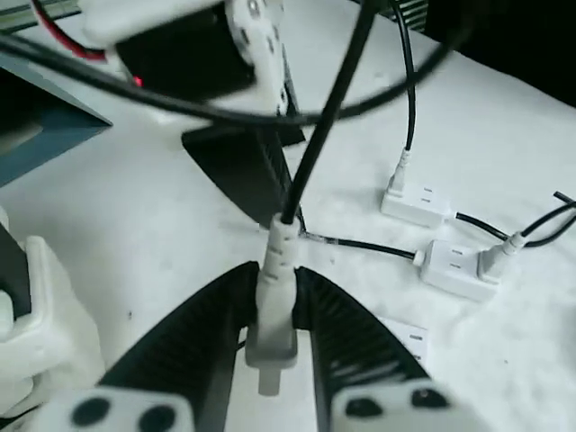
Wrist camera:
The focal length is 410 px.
> What's the camera's distance to the grey two-prong plug at column 271, row 315? Use a full sentence.
From where the picture was taken, the grey two-prong plug at column 271, row 315 is about 4.8 inches away.
> What's the range from the camera to the spot at column 445, row 357? Use a full sentence.
Measured from the camera, the spot at column 445, row 357 is 9.9 inches away.
> Which lies at the greater depth: the spot at column 549, row 389 or the spot at column 381, row 378? Use a full sentence.
Depth comparison of the spot at column 549, row 389 and the spot at column 381, row 378: the farther is the spot at column 549, row 389.
> The spot at column 394, row 212 is how far from the camera? Use a full sentence.
From the viewpoint of this photo, the spot at column 394, row 212 is 12.9 inches away.
